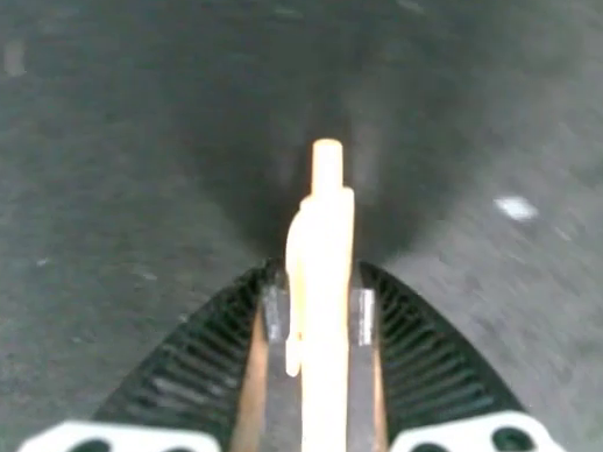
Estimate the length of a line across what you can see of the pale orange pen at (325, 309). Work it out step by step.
True span: about 1.4 cm
Edges: (290, 309), (348, 310)
Span in pixels = sqrt((348 - 290)^2 + (310 - 309)^2) = 58 px
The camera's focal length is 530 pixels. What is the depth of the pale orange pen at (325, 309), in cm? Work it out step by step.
Distance from the camera = focal length * true span / span in pixels = 530 * 1.4 / 58 = 12.8 cm
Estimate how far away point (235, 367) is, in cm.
9.6
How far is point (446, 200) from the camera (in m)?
0.141
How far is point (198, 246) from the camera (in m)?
0.146
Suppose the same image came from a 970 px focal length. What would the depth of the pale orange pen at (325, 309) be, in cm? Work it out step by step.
Distance from the camera = focal length * true span / span in pixels = 970 * 1.4 / 58 = 23.4 cm
